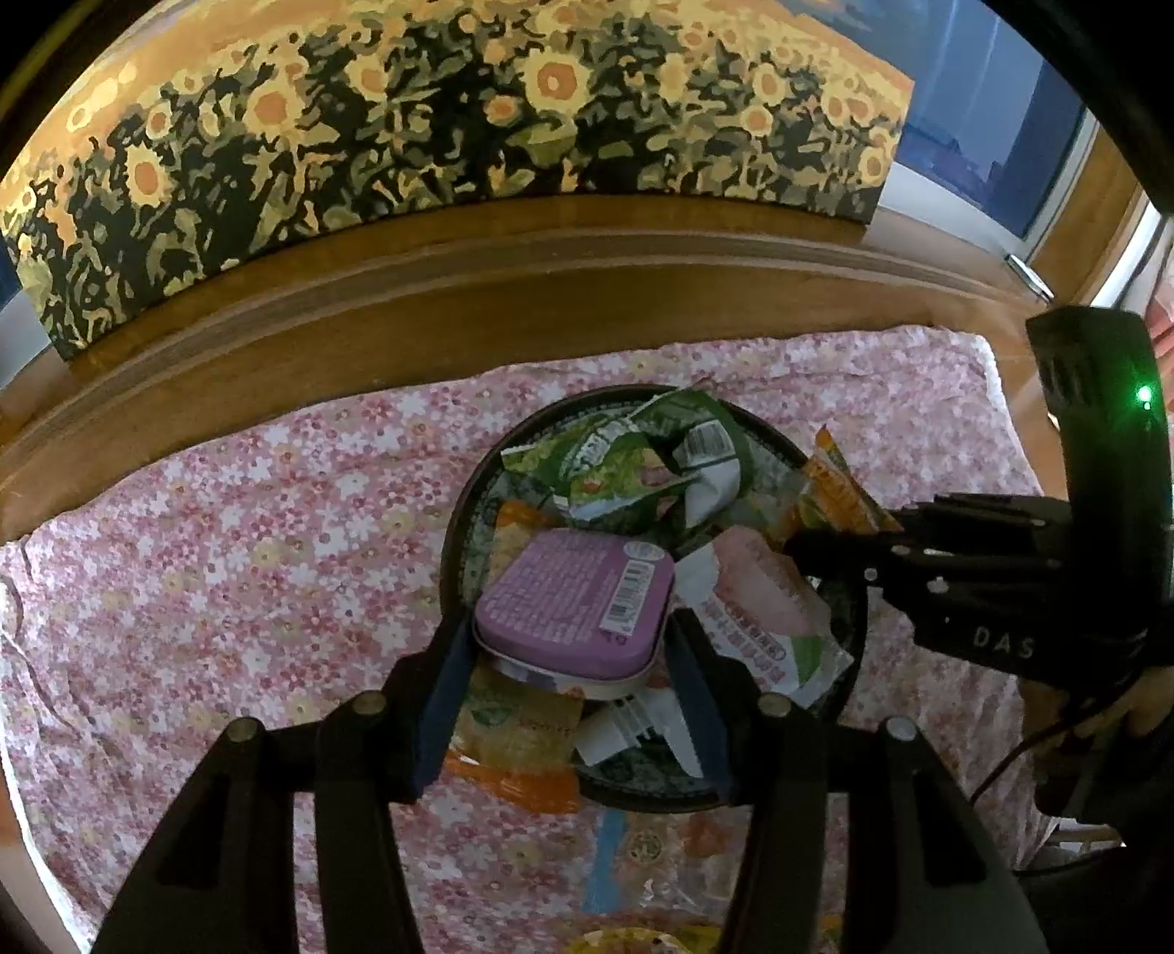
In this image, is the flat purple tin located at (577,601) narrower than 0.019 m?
no
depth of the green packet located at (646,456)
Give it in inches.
6.2 in
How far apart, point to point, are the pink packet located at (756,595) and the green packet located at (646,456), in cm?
6.2 cm
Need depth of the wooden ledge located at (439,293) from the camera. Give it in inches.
5.9 in
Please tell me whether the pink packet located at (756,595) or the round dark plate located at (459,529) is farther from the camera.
the round dark plate
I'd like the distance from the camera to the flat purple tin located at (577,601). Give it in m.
0.110 m
